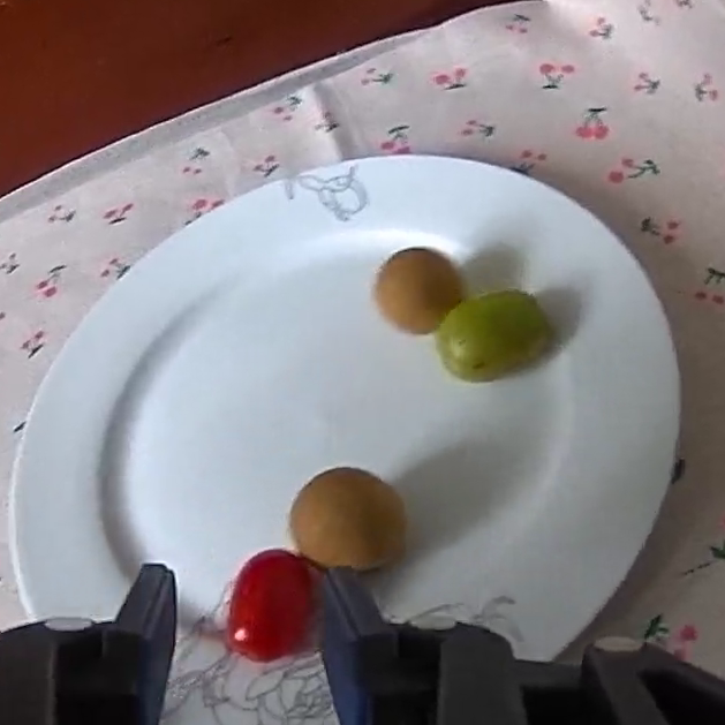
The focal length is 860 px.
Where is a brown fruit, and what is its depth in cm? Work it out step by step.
Location: (342, 516)
Endpoints: (289, 518), (406, 518)
Size in the image = 406 - 289 = 117 px
True size ~ 2.9 cm
Depth = focal length * true size / size in the image = 860 * 2.9 / 117 = 21.3 cm
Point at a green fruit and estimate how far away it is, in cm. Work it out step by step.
Location: (490, 334)
Endpoints: (439, 356), (543, 312)
Size in the image = sqrt((543 - 439)**2 + (356 - 312)**2) = 113 px
True size ~ 3.1 cm
Depth = focal length * true size / size in the image = 860 * 3.1 / 113 = 23.6 cm
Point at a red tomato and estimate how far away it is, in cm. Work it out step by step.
Location: (272, 595)
Endpoints: (270, 550), (270, 659)
Size in the image = 659 - 550 = 109 px
True size ~ 2.8 cm
Depth = focal length * true size / size in the image = 860 * 2.8 / 109 = 22.1 cm
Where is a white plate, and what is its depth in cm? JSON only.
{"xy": [240, 365], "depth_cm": 27.8}
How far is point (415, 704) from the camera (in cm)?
9.4
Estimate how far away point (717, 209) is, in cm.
24.0
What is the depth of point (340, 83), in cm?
34.9
